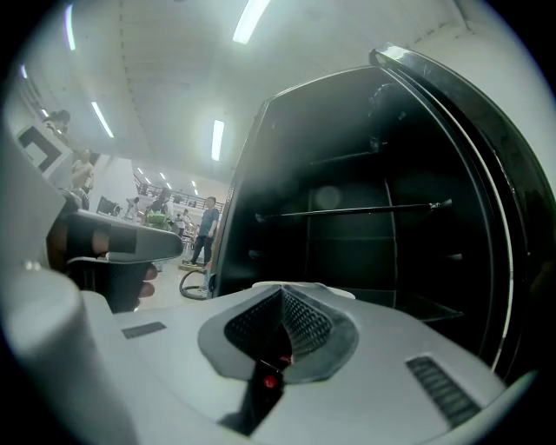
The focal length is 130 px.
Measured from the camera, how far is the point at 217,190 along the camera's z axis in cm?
405.3

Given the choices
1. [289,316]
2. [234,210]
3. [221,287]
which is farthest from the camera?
[234,210]

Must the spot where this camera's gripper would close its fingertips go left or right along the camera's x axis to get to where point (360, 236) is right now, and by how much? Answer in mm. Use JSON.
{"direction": "right", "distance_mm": 247}

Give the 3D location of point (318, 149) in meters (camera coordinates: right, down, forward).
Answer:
(0.145, -0.269, 0.456)

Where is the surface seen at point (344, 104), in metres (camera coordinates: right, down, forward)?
(0.176, -0.315, 0.271)

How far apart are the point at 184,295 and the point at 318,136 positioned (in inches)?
71.96

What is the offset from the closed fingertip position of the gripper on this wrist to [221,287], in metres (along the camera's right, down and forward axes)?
(-0.080, 0.047, 0.069)

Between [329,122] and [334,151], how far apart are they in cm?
13.7

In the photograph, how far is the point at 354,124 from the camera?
321 millimetres

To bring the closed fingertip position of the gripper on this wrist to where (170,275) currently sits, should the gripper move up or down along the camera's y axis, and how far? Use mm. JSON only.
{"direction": "down", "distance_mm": 874}

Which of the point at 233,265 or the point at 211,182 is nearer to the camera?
the point at 233,265

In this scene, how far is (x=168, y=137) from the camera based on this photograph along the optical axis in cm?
223.3

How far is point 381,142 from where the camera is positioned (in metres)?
0.29

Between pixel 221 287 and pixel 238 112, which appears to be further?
pixel 238 112

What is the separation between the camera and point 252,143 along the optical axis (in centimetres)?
25.4

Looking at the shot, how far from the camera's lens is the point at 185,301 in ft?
3.52

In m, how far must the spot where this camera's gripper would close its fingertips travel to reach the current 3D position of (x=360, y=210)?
0.16

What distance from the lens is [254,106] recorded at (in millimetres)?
1771

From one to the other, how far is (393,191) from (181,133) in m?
3.62

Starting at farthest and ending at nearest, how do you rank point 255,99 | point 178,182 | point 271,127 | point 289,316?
point 178,182
point 255,99
point 271,127
point 289,316

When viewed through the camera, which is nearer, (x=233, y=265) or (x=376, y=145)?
(x=233, y=265)

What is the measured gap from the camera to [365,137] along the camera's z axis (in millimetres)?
355

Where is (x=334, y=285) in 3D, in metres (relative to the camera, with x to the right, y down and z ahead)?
(0.165, 0.198, 0.358)

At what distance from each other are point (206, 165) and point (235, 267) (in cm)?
400.6

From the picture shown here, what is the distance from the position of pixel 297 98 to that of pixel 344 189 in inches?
12.67

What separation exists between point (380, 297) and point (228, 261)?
0.39m

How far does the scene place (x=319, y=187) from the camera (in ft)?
1.59
